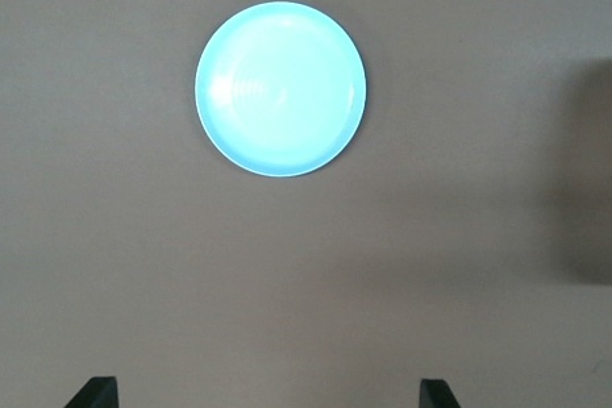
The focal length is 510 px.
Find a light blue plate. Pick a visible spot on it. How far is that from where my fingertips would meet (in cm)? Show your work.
Where the fingertips would meet: at (268, 407), depth ≈ 16.4 cm
Light blue plate: at (279, 71), depth ≈ 56.4 cm
Ahead = object depth - fingertip depth = 56.4 - 16.4 = 40.0 cm
Right of the fingertips ≈ -1.2 cm
Down from the fingertips ≈ -22.0 cm
Total distance = sqrt(ahead^2 + right^2 + down^2) = sqrt(40.0^2 + (-1.2)^2 + (-22.0)^2) = 45.7 cm
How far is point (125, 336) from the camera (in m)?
0.62
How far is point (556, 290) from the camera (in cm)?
60.2
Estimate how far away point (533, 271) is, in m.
0.60
